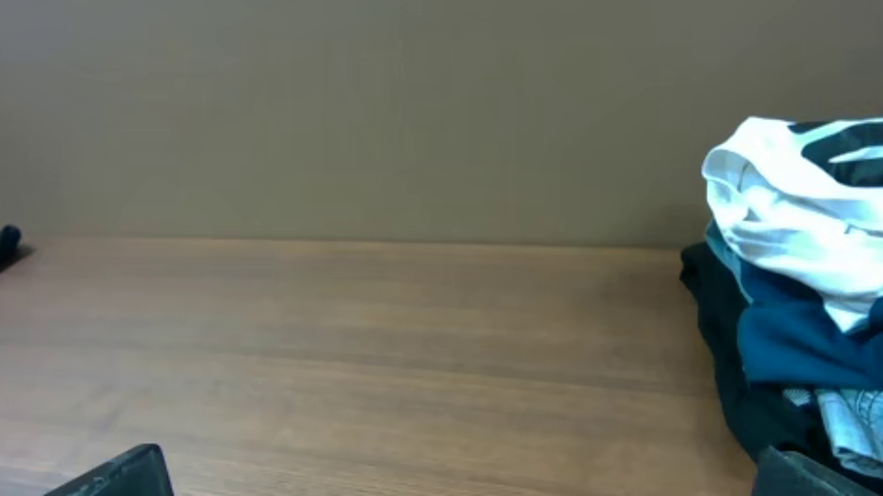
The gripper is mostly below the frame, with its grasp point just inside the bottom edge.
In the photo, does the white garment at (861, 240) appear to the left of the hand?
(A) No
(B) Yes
(A) No
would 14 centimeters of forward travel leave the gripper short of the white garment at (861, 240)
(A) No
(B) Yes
(B) Yes
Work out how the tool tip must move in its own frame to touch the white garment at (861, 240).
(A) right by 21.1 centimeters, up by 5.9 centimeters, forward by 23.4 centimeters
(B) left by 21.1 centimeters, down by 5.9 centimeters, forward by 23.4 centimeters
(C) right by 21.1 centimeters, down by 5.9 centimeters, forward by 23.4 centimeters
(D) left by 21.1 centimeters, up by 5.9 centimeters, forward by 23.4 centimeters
(C) right by 21.1 centimeters, down by 5.9 centimeters, forward by 23.4 centimeters
